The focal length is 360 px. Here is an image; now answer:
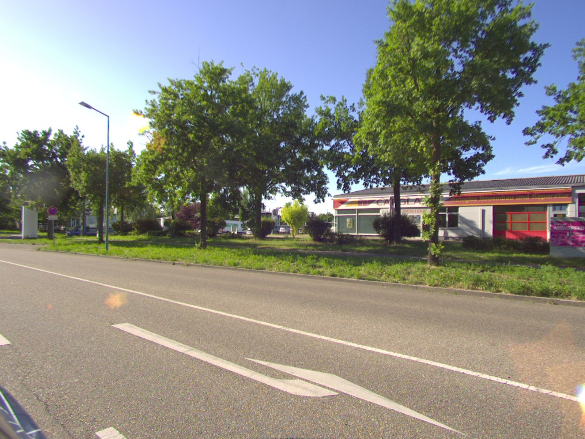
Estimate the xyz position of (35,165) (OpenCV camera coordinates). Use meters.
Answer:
(-23.54, -4.80, 33.45)

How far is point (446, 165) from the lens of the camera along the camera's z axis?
462 inches

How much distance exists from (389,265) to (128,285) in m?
8.23

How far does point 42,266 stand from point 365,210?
26.6 meters

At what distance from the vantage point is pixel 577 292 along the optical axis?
8.04 metres

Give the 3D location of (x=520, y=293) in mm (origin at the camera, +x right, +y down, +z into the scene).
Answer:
(5376, 1687, 8605)

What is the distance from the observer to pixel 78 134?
34153mm

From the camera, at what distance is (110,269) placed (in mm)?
14154

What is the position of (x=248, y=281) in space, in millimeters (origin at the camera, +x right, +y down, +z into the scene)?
(-1364, 1871, 11426)

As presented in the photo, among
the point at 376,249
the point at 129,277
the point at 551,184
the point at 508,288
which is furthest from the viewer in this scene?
the point at 551,184

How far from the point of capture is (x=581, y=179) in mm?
27178

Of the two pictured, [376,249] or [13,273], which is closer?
[13,273]

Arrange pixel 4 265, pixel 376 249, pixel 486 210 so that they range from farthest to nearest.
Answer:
pixel 486 210 → pixel 376 249 → pixel 4 265

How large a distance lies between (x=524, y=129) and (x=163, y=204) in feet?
61.0

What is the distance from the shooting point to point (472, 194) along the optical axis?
2909 cm

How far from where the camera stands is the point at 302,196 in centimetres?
2589

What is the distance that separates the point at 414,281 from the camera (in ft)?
33.5

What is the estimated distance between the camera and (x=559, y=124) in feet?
50.9

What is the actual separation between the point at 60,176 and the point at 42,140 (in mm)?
3463

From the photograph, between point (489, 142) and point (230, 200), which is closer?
point (489, 142)

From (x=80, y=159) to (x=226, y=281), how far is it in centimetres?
2196

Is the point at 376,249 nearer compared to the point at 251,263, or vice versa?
the point at 251,263

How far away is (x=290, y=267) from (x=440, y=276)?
17.1 feet
